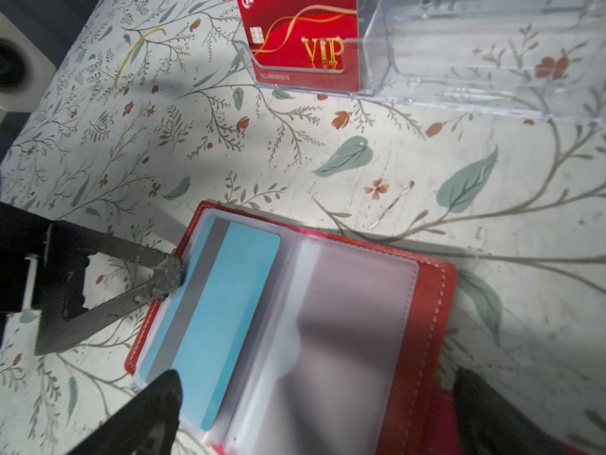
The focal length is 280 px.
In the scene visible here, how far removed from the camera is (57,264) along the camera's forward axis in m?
0.160

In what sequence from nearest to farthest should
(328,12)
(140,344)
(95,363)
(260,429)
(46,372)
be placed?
(260,429) < (328,12) < (140,344) < (95,363) < (46,372)

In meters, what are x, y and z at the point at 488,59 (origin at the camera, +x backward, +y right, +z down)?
(-0.128, 0.089, -0.075)

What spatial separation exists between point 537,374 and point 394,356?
0.046 m

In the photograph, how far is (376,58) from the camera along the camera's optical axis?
0.138 metres

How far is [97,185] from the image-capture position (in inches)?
10.81

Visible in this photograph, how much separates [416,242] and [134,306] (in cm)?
14.5

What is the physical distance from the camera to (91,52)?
41.6cm

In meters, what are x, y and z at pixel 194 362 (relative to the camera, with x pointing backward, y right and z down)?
(-0.137, -0.052, 0.061)

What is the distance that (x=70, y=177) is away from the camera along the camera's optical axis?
1.016ft

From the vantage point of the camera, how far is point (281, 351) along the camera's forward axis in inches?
4.85

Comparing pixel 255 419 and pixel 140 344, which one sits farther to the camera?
pixel 140 344

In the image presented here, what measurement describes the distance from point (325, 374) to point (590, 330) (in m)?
0.091

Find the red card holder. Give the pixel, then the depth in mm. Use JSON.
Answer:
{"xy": [431, 329], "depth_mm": 96}

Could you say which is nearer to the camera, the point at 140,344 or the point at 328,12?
the point at 328,12

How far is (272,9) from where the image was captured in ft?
0.531

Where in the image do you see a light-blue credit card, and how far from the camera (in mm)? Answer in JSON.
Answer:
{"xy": [233, 299], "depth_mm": 138}

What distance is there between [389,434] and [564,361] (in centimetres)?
6.1

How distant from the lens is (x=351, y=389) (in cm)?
10.4
